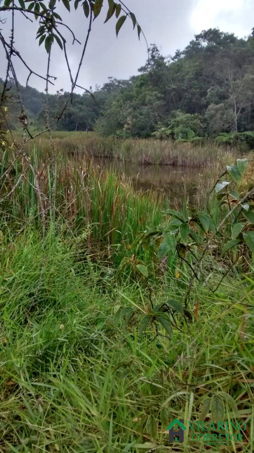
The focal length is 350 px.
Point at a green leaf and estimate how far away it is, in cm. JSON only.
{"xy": [217, 408], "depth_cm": 156.8}
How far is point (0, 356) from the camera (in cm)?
195.5
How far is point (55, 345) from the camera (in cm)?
208.0
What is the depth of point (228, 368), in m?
1.747
